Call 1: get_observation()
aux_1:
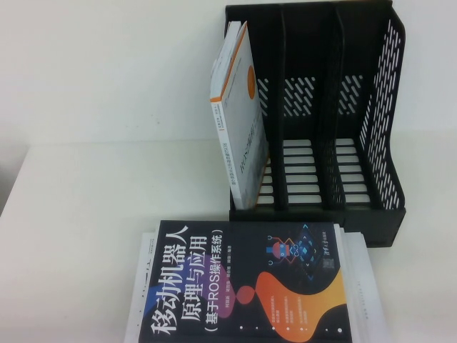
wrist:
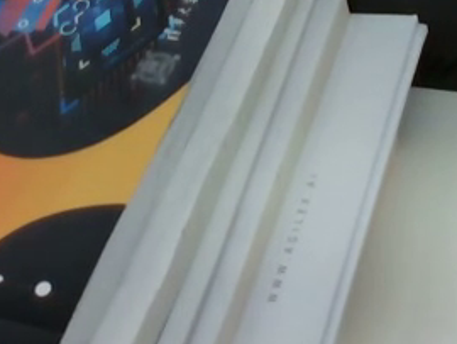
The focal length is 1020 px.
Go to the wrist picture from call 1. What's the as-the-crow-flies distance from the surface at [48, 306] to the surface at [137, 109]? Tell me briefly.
I get 7.4 cm.

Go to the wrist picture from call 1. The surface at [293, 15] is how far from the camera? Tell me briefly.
Roughly 38.4 cm.

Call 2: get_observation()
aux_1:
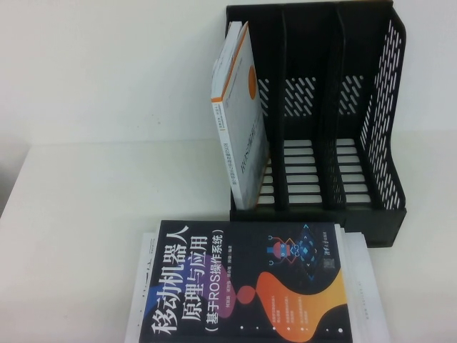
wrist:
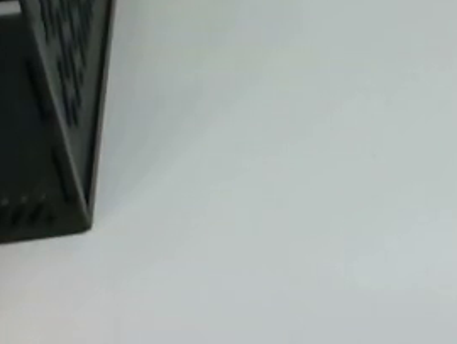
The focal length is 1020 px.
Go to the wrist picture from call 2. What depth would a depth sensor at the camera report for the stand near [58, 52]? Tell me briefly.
Estimated at 35.6 cm.

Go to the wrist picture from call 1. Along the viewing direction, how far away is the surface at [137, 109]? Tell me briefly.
About 32.9 cm from the camera.

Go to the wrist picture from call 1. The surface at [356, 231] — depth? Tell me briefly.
Around 34.5 cm.

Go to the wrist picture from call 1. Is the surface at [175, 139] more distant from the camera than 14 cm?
yes

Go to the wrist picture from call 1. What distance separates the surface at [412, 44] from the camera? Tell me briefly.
Somewhere near 39.4 cm.

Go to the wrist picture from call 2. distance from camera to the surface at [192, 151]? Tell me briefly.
Estimated at 40.8 cm.

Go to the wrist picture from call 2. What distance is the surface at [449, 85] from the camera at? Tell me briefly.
Somewhere near 42.0 cm.

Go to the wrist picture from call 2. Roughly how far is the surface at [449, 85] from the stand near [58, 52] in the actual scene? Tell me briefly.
About 16.2 cm.

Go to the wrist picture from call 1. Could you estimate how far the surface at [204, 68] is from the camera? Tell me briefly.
Maybe 34.0 cm.

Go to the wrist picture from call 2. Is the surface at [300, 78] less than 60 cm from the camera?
yes

